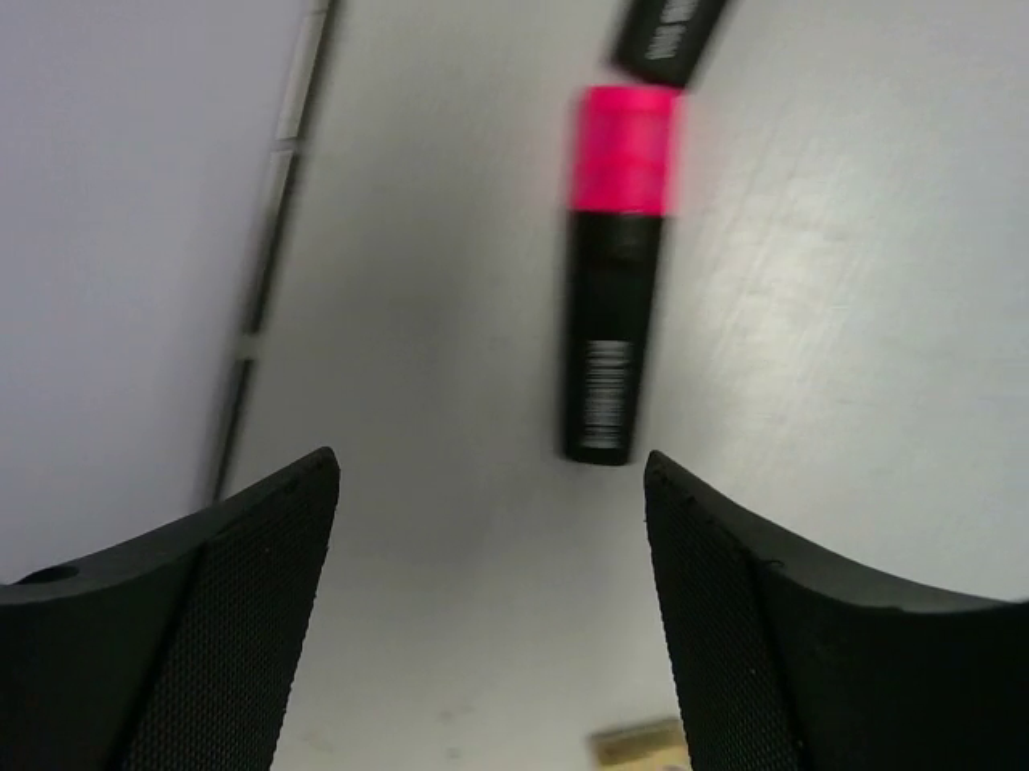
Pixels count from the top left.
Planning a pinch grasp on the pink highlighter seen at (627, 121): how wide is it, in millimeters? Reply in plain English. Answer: The pink highlighter seen at (627, 121) measures 24 mm across.
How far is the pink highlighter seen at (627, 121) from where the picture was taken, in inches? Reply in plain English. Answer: Looking through the camera, the pink highlighter seen at (627, 121) is about 6.4 in away.
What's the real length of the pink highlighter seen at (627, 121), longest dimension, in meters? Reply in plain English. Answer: From one end to the other, the pink highlighter seen at (627, 121) is roughly 0.104 m.
